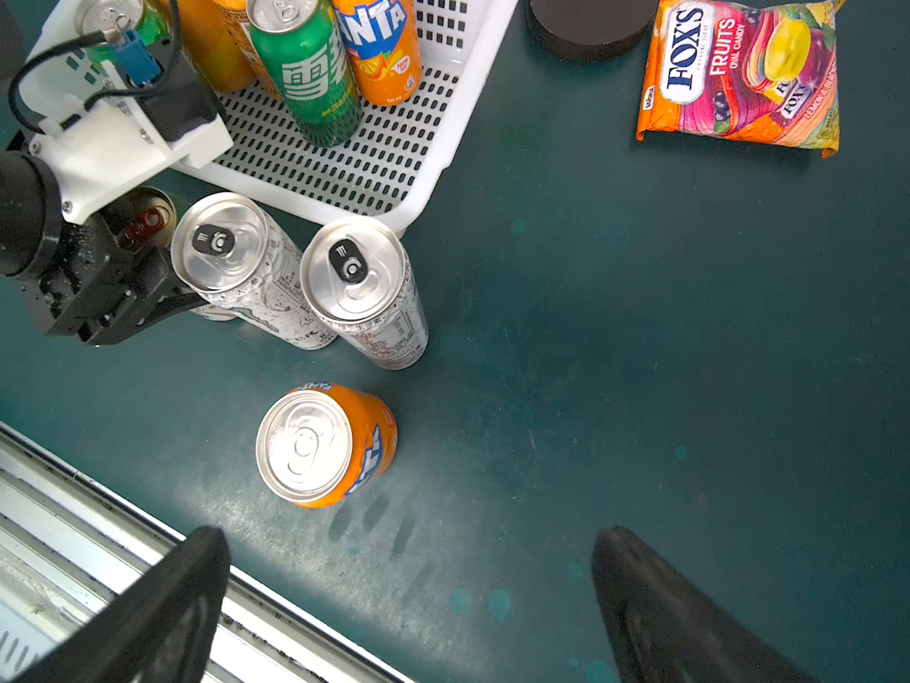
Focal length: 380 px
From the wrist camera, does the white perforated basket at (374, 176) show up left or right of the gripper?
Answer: Left.
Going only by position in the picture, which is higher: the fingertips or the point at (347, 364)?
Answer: The point at (347, 364).
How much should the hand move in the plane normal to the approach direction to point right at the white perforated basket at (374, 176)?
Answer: 3.0 cm to the left, 5.0 cm up.
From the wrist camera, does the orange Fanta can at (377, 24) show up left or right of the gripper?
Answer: Left.
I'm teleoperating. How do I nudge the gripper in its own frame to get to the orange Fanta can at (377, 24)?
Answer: 2.2 cm to the left, 15.5 cm up, 30.0 cm forward.
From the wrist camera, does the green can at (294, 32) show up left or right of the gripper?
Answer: Left.
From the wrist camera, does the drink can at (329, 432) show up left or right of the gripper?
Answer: Left.
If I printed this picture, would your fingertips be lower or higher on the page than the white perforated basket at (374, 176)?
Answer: Lower.
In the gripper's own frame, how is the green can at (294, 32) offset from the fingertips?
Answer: 7.9 cm to the left, 14.6 cm up, 26.9 cm forward.
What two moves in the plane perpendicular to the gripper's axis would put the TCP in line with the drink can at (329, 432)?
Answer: 4.1 cm to the left, 4.9 cm down.
